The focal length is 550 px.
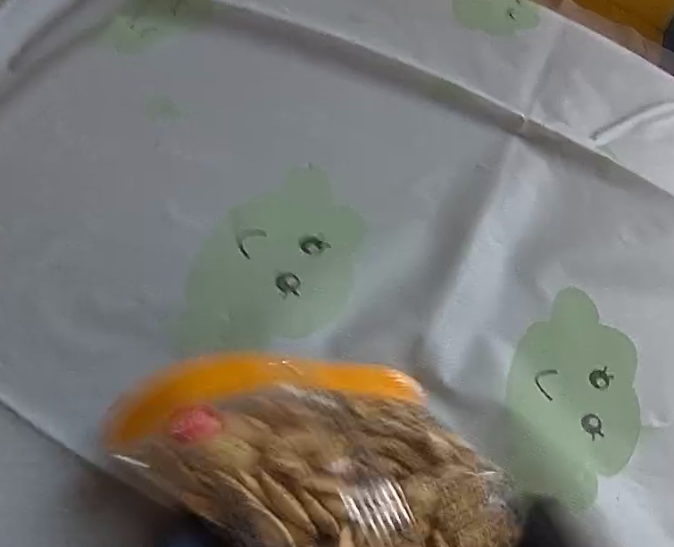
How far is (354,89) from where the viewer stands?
0.628 ft

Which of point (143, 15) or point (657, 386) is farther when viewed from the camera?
point (143, 15)

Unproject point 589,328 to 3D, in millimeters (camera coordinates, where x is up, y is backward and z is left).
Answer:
(-15, -152, -76)

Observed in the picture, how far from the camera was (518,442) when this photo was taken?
0.437 feet

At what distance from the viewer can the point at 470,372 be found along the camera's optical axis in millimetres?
142

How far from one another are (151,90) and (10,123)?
57 millimetres

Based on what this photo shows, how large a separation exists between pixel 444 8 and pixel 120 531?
0.234 metres

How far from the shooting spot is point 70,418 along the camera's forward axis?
12.8cm

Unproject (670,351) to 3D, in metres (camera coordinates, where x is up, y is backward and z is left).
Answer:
(-0.021, -0.150, -0.106)

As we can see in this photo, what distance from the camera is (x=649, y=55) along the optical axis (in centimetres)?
55.3

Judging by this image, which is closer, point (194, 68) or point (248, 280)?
point (248, 280)

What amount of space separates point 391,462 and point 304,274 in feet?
0.218

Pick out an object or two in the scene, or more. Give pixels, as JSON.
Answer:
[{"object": "clear seed bag", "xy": [333, 493]}]

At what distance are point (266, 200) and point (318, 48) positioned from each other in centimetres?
7.6

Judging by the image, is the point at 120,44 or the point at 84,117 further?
the point at 120,44

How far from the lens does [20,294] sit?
144 mm

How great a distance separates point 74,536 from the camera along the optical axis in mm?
113

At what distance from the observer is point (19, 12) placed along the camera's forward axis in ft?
0.699
